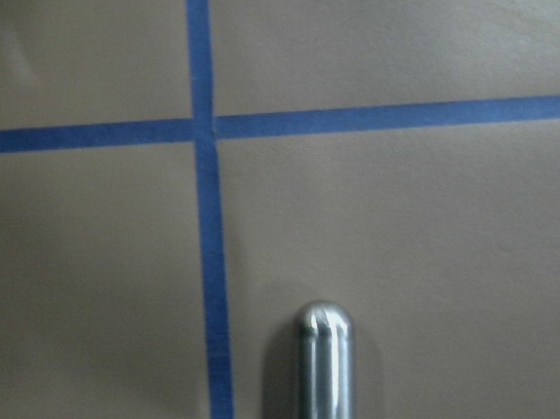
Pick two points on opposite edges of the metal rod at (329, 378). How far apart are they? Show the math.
Physical span ≈ 2.1 cm
Edges: (298, 378), (353, 378)
Span in the image = 353 − 298 = 55 px
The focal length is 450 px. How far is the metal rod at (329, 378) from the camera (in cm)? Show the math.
Distance = focal length × physical span / span in the image = 450 × 2.1 / 55 = 17.2 cm
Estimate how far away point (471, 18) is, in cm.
18.8
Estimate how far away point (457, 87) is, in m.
0.187
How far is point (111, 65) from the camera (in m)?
0.188
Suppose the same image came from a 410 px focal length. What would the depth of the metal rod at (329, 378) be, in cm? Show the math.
Distance = focal length × physical span / span in the image = 410 × 2.1 / 55 = 15.7 cm
